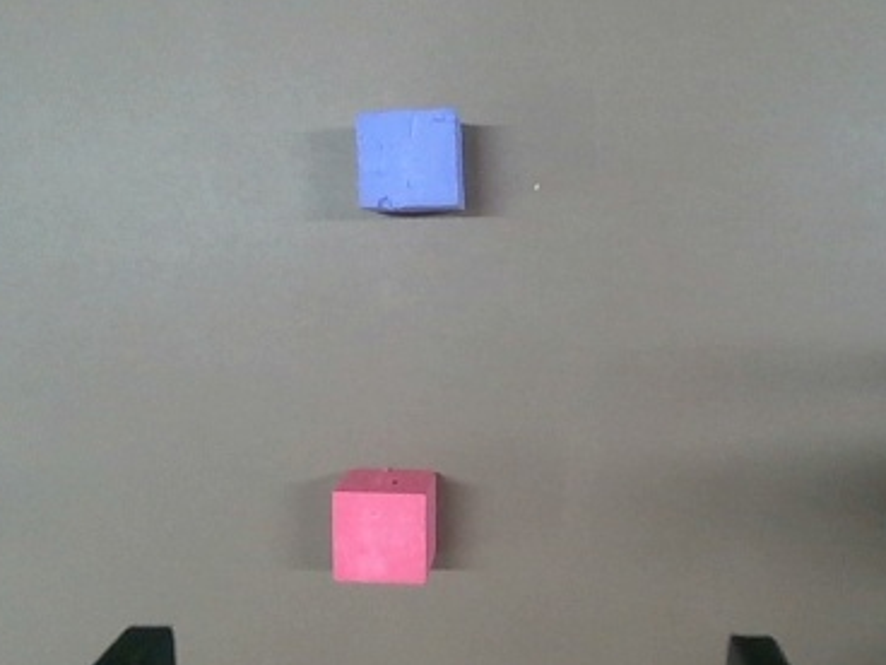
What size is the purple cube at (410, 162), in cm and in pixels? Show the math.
True span ~ 6.1 cm
Edge pixels: (408, 112), (413, 214)
Span in the image = sqrt((413 - 408)**2 + (214 - 112)**2) = 102 px
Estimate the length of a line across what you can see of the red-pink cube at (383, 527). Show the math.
True span ~ 6.5 cm
Edge pixels: (333, 527), (434, 527)
Span in the image = 434 - 333 = 101 px
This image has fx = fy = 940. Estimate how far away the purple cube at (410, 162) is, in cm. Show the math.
Depth = focal length * true span / span in the image = 940 * 6.1 / 102 = 56.2 cm
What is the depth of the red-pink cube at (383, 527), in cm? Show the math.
Depth = focal length * true span / span in the image = 940 * 6.5 / 101 = 60.5 cm
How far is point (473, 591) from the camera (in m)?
0.654
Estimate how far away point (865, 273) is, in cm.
62.8
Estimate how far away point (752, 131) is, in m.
0.621
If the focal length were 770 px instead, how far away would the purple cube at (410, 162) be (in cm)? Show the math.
Depth = focal length * true span / span in the image = 770 * 6.1 / 102 = 46.0 cm
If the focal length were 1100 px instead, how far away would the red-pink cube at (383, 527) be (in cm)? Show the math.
Depth = focal length * true span / span in the image = 1100 * 6.5 / 101 = 70.8 cm
